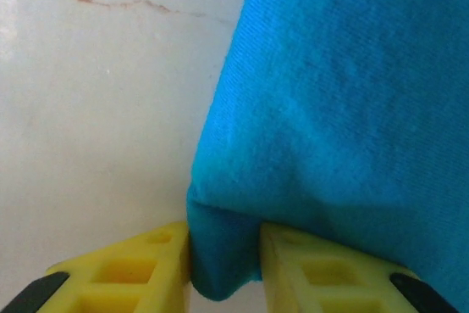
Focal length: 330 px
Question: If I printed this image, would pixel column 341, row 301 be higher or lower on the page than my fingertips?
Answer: lower

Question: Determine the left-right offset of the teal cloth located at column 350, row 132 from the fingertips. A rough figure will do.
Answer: right by 1 inch

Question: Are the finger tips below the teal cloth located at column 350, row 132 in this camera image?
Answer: yes

